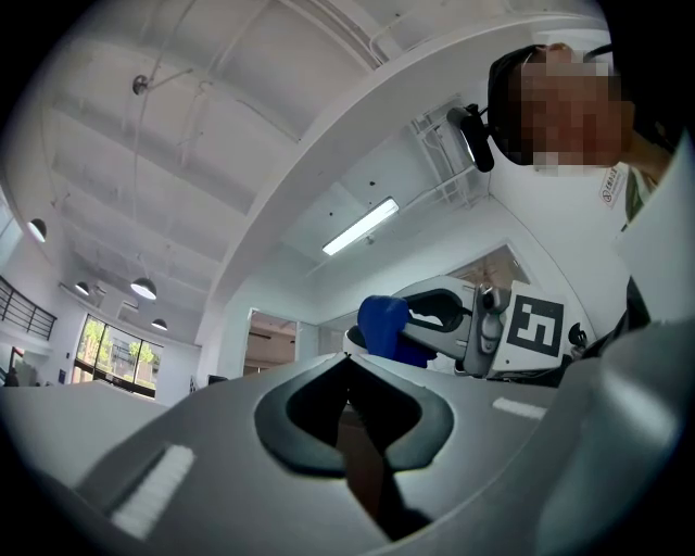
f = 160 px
**Along the viewing direction, how far away is the surface at x=248, y=247?
A: 3.7 ft B: 2.2 ft**
A

**How far back is the surface at x=276, y=270 relative to the surface at x=223, y=185, as seen by the camera?
A: 4.3 ft B: 2.7 ft**
A

**Is the surface at x=380, y=194 located more distant from the camera compared to the surface at x=468, y=367?
A: Yes B: No**
A

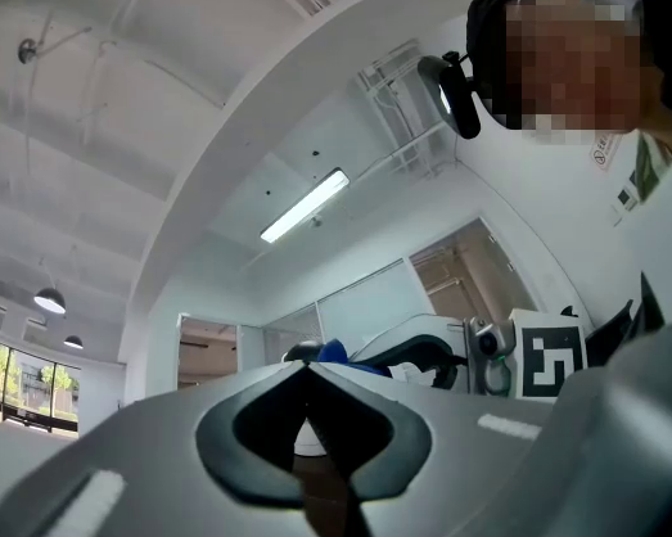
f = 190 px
**Along the viewing direction, how far away is the surface at x=411, y=190?
A: 5.8 ft B: 8.4 ft**
B

**How far back is the surface at x=415, y=102 relative to the surface at x=175, y=264, as seen by the camera?
A: 1.5 ft B: 2.4 ft C: 0.7 ft D: 1.0 ft**
B

**Is the surface at x=404, y=193 located more distant from the camera compared to the surface at x=256, y=294?
A: Yes B: No**
B

